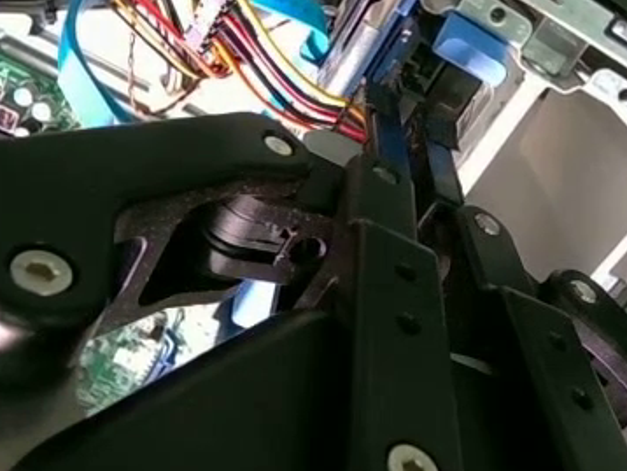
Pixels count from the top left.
Measured from the camera, the spot at 599,345 is 4.3 inches away.
The spot at 114,452 sits 2.5 inches from the camera.
The spot at 107,14 sits 12.0 inches from the camera.
Comparing the spot at 49,424 and the spot at 619,242, the smaller distance from the camera belongs to the spot at 49,424.
Relative to the camera, the spot at 153,422 sits at a depth of 2.7 inches.
The spot at 107,14 and the spot at 599,345 are 10.5 inches apart.
